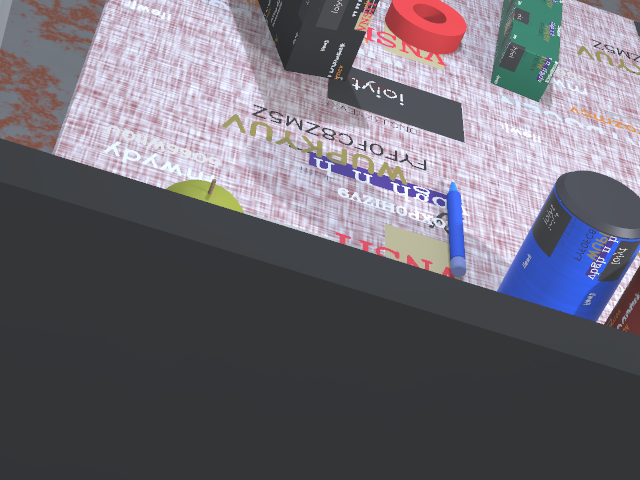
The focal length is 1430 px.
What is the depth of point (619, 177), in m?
1.187
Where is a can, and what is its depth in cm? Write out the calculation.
Pixel: (577, 246)
Edges: (533, 223), (625, 273)
Size in pixels = sqrt((625 - 533)^2 + (273 - 223)^2) = 105 px
Real size: about 6.5 cm
Depth = focal length * real size / size in pixels = 1430 * 6.5 / 105 = 88.5 cm
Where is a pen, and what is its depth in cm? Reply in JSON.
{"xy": [456, 231], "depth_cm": 101.6}
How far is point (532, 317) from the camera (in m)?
0.426
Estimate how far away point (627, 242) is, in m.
0.872
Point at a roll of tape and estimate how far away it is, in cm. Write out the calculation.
Pixel: (426, 25)
Edges: (389, 7), (461, 39)
Size in pixels = sqrt((461 - 389)^2 + (39 - 7)^2) = 79 px
Real size: about 6.9 cm
Depth = focal length * real size / size in pixels = 1430 * 6.9 / 79 = 124.9 cm
